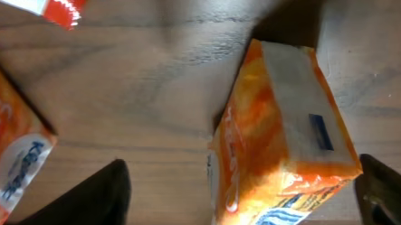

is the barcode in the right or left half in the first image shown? right
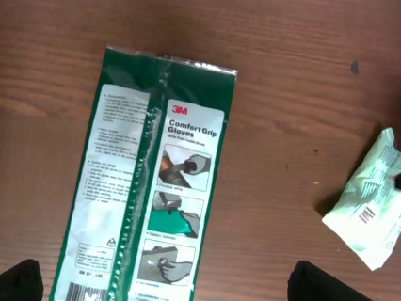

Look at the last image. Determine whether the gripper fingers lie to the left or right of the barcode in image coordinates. right
